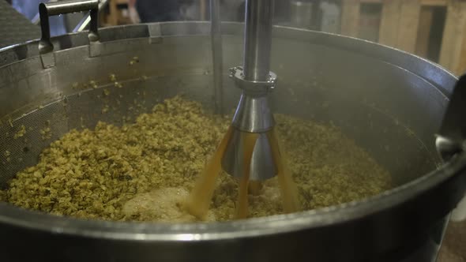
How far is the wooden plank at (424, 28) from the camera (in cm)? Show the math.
Opposite edges: (427, 5), (420, 56)
True size ≈ 33.3 cm
Apparent size = √((427 − 420)² + (56 − 5)²) = 51 px
Focal length ≈ 390 px
Distance from the camera = focal length × true size / apparent size = 390 × 33.3 / 51 = 254.6 cm
